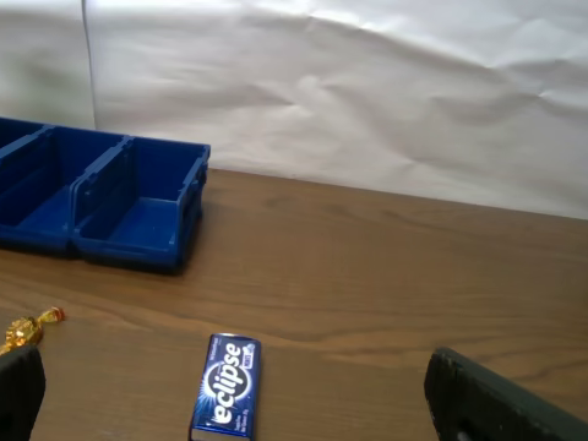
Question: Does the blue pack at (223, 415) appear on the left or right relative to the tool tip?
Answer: Left

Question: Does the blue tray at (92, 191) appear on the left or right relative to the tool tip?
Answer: Left

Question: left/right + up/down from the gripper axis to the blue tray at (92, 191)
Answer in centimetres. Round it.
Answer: Left: 15 cm / down: 8 cm

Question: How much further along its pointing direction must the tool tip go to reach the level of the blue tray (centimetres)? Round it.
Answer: 28 cm

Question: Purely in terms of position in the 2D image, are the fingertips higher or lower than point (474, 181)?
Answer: Lower

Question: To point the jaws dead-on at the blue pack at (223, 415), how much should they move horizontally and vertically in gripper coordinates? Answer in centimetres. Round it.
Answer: Left: 1 cm / down: 14 cm

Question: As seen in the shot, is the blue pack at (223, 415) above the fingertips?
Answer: No

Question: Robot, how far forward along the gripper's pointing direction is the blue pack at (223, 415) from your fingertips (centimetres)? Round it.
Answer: 8 cm

